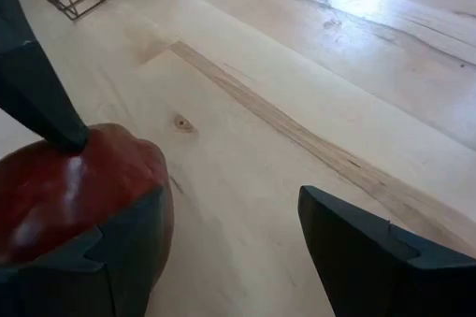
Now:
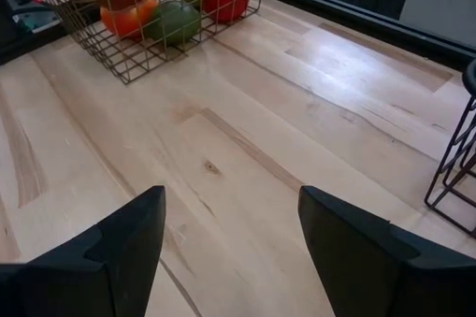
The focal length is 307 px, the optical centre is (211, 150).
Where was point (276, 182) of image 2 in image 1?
[279, 140]
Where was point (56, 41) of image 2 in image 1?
out of view
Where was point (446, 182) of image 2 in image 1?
out of view
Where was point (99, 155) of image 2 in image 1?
hidden
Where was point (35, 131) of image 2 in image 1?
out of view
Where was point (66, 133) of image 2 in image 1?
out of view
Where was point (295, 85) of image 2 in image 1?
out of view
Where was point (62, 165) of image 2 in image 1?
out of view
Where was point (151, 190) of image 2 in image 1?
on the gripper
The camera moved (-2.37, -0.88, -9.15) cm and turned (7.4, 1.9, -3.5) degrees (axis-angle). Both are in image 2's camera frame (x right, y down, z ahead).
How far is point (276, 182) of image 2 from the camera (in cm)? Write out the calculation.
Match in image 1: (279, 140)
Lens distortion: small
With the camera's turn undone = (279, 140) rotated by (-7.4, -1.9, 3.5) degrees = (268, 184)
Disparity in x = 268 − 276 = -8 px, too small to triangulate
Depth by eye ≈ 26.4 cm
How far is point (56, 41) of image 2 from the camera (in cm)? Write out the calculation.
Match in image 1: out of view, so can't triangulate
Depth by eye ≈ 47.6 cm
